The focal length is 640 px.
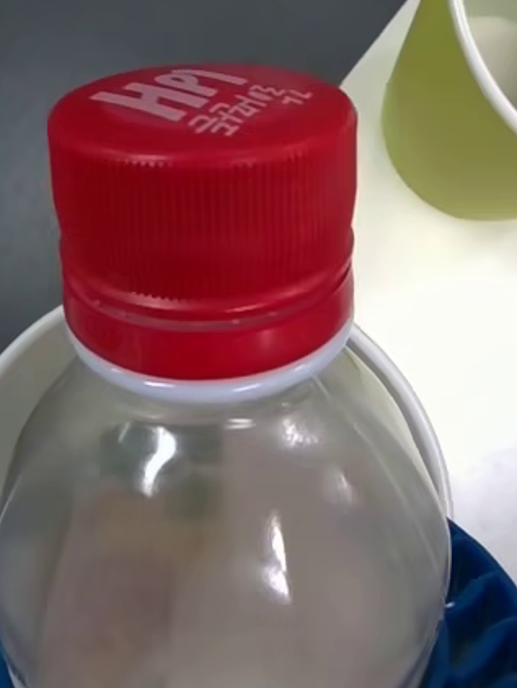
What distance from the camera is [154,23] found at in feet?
3.98

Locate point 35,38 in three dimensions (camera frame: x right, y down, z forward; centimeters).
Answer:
(-45.4, -62.2, 123.5)

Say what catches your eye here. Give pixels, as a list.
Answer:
- red cap (203,191)

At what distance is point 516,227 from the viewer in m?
0.50

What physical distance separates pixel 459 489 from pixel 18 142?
1114 millimetres

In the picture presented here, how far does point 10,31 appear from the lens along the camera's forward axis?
48.73 inches

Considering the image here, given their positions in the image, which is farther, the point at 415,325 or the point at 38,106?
the point at 38,106

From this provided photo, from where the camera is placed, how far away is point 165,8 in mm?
1209

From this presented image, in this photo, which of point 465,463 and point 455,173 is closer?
point 455,173

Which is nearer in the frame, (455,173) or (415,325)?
(455,173)

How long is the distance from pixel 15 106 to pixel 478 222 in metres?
1.07

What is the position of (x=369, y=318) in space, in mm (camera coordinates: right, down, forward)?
(85, -20, 499)

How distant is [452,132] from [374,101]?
0.17 m

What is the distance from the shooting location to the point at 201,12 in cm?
120.3

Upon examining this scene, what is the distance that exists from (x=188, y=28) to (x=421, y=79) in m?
1.01

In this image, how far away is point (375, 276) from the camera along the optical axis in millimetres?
497

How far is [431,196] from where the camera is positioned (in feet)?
1.53

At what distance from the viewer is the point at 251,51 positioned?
120.3 centimetres
